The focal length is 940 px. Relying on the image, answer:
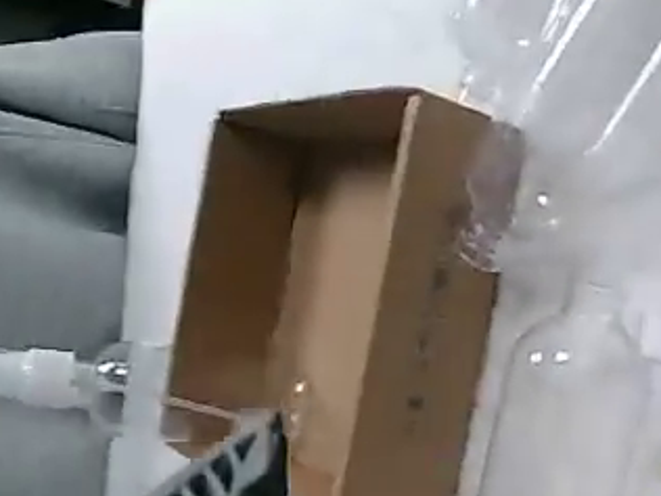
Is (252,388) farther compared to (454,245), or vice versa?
(252,388)

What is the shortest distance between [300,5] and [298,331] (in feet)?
0.63

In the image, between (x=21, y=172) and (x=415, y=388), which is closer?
(x=415, y=388)

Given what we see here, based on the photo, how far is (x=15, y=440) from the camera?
0.57 metres

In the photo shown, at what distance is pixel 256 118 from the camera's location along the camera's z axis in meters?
0.45

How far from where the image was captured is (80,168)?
0.67 meters

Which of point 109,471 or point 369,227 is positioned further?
point 109,471

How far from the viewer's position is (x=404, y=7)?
448 millimetres

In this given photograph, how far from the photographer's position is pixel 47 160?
0.66 m

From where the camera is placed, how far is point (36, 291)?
616 mm

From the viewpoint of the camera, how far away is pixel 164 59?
698 millimetres

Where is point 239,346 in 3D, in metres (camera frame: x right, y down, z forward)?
(-0.044, 0.048, 0.456)

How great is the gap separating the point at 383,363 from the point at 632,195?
0.10 meters

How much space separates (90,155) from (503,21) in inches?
14.80

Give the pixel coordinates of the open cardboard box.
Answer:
(358, 298)

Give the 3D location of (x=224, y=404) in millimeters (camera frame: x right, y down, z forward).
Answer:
(-51, 76, 452)

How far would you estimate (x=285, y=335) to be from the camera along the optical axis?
465 millimetres

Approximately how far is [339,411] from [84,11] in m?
1.75
